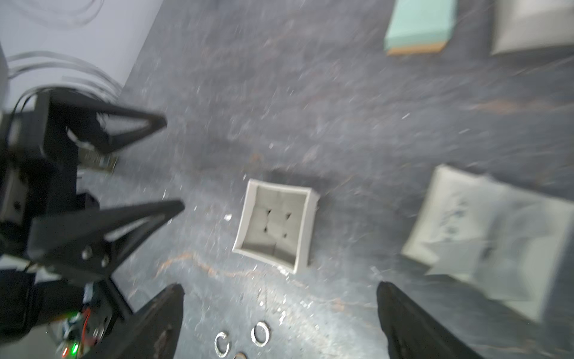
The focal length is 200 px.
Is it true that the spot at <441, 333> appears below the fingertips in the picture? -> yes
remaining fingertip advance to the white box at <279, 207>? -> 12.2 cm
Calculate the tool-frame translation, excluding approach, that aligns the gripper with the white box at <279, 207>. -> 0.3 cm left; 3.7 cm down
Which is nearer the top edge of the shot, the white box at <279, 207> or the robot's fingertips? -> the white box at <279, 207>
